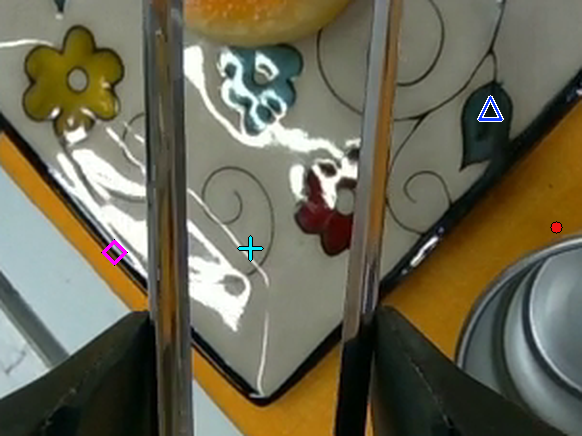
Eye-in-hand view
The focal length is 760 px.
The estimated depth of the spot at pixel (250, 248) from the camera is 29.3 cm.
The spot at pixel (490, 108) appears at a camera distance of 24.6 cm.
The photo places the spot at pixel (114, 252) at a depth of 31.1 cm.
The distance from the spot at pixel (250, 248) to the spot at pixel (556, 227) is 11.2 cm.
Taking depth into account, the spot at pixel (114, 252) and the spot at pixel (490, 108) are 16.0 cm apart.
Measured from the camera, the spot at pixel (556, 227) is 25.3 cm away.
